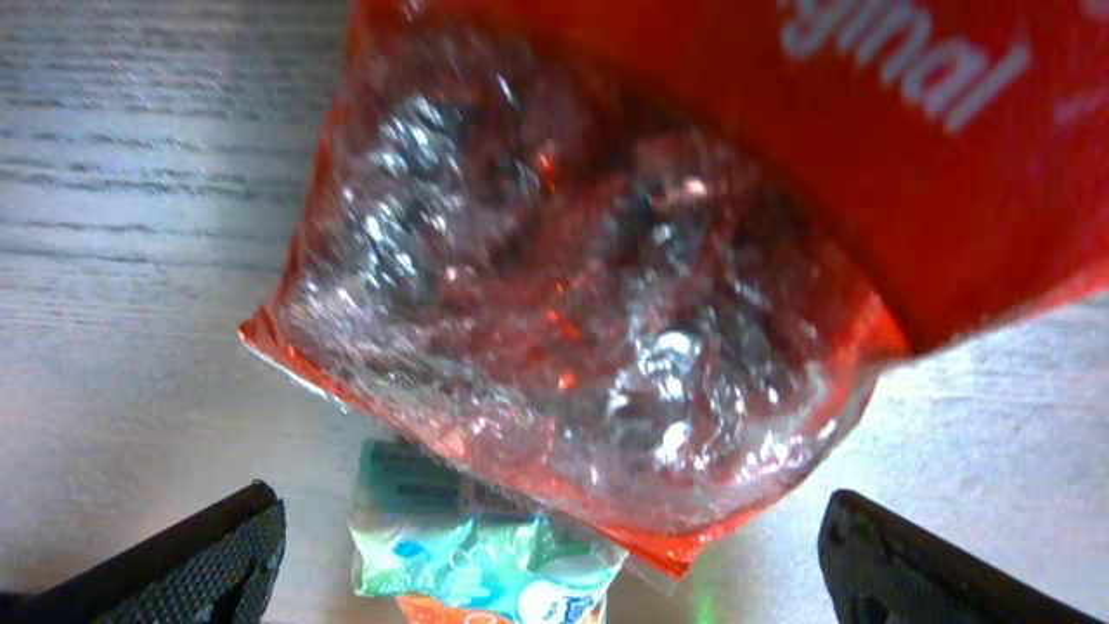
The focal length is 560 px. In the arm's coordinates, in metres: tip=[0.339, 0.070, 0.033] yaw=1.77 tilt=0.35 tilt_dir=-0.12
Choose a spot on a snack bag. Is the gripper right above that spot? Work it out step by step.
Snack bag: pixel (671, 207)
Where the gripper would land: (571, 338)
Error right in the image ≈ 0.013 m
Error up in the image ≈ 0.058 m
Image right, in the arm's axes = (cos(yaw), sin(yaw)) = (cos(1.77), sin(1.77)) = (-0.198, 0.980)
Image up, in the arm's axes = (-sin(yaw), cos(yaw)) = (-0.980, -0.198)
Move = error right · image right + error up · image up = 0.013 · (-0.198, 0.980) + 0.058 · (-0.980, -0.198) = (-0.059, 0.001) m
Target = tip + move = (0.339, 0.070) + (-0.059, 0.001) = (0.280, 0.071) m
Length of the move = √((-0.059)² + 0.001²) = 0.059 m
Lined up (within 0.02 m)? 0.059 ≥ 0.02, so no
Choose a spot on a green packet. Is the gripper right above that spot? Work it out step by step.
Green packet: pixel (453, 546)
Where the gripper would land: (571, 338)
Error right in the image ≈ -0.025 m
Error up in the image ≈ -0.047 m
Image right, in the arm's axes = (cos(yaw), sin(yaw)) = (cos(1.77), sin(1.77)) = (-0.198, 0.980)
Image up, in the arm's axes = (-sin(yaw), cos(yaw)) = (-0.980, -0.198)
Move = error right · image right + error up · image up = -0.025 · (-0.198, 0.980) + (-0.047) · (-0.980, -0.198) = (0.051, -0.015) m
Target = tip + move = (0.339, 0.070) + (0.051, -0.015) = (0.390, 0.055) m
Length of the move = √(0.051² + (-0.015)²) = 0.053 m
Lined up (within 0.02 m)? 0.053 ≥ 0.02, so no
